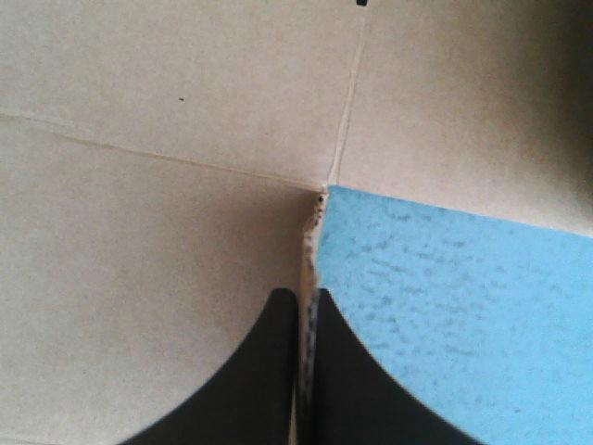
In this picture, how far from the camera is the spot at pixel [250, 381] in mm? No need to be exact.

76

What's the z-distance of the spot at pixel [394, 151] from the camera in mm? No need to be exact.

191

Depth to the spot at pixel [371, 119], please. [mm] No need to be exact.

187

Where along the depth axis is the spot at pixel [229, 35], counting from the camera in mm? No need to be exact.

175

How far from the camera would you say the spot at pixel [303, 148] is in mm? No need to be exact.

184

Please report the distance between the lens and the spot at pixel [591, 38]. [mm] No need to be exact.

203

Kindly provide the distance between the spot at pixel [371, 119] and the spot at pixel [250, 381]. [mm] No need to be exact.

134

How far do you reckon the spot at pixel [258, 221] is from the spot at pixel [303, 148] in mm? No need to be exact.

34

